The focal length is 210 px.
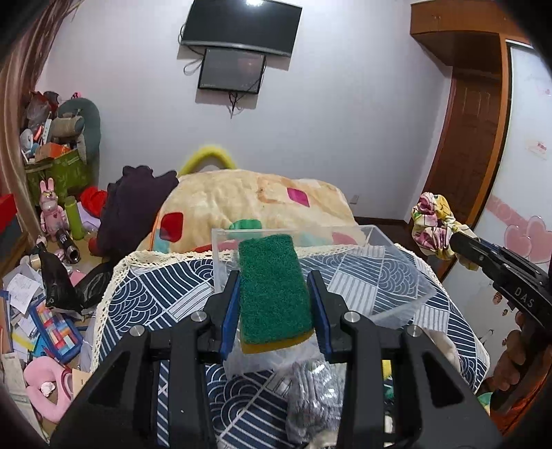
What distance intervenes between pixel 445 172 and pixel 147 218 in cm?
242.2

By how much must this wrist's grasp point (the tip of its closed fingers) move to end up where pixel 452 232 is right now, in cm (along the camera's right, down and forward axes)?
(16.2, -2.7, 1.4)

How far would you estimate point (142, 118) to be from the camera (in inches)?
43.93

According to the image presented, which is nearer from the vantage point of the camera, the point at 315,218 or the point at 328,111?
the point at 315,218

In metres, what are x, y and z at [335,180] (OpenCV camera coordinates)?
(0.502, -0.370, 1.750)

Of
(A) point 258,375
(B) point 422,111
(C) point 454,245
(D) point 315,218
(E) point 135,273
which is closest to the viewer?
(C) point 454,245

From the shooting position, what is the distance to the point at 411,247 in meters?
1.91

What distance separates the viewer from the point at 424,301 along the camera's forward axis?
19.5 centimetres

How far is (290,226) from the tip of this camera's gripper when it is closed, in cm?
48.7

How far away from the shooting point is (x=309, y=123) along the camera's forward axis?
1.44 meters

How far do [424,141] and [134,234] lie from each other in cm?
249.5

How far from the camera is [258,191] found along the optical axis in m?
0.73

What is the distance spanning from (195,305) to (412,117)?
223.9cm

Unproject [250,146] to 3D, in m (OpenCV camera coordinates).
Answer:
(-0.182, -0.548, 1.439)

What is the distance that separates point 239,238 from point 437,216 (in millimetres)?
230

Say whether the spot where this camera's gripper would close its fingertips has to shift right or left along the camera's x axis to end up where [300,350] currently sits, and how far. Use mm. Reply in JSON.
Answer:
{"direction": "right", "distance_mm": 21}

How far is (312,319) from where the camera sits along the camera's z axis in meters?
0.09

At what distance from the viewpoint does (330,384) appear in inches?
5.76

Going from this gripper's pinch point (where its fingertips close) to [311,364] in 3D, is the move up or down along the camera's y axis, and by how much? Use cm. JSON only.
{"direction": "down", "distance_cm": 10.3}

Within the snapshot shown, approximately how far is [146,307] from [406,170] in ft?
7.68

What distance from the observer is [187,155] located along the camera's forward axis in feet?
4.44

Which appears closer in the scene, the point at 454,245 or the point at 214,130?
the point at 454,245

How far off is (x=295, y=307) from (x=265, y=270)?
2.7 centimetres

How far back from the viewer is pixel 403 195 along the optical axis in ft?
6.71

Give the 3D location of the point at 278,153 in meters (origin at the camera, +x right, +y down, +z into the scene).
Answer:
(0.017, -0.518, 1.514)

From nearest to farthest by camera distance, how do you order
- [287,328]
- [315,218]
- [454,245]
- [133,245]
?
[287,328]
[454,245]
[133,245]
[315,218]
